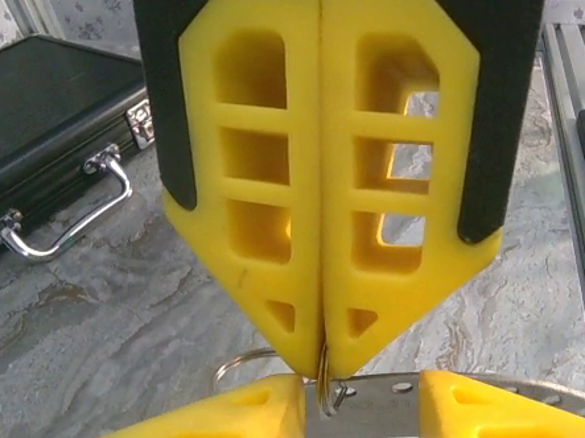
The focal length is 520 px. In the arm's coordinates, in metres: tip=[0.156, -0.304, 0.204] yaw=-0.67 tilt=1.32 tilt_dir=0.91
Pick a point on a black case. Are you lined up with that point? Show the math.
Black case: at (15, 120)
Going straight down, the gripper lands at: (358, 401)
Error right in the picture ~ -0.285 m
Error up in the picture ~ 0.316 m
Picture right, in the arm's axes = (cos(yaw), sin(yaw)) = (cos(-0.67), sin(-0.67)) = (0.784, -0.621)
Picture up, in the arm's axes = (-sin(yaw), cos(yaw)) = (0.621, 0.784)
Move = error right * picture right + error up * picture up = -0.285 * (0.784, -0.621) + 0.316 * (0.621, 0.784) = (-0.027, 0.425) m
New position = tip + move = (0.156, -0.304) + (-0.027, 0.425) = (0.129, 0.121) m
Length of the move = sqrt((-0.027)**2 + 0.425**2) = 0.426 m
Lined up (within 0.02 m)? 0.426 >= 0.02, so no
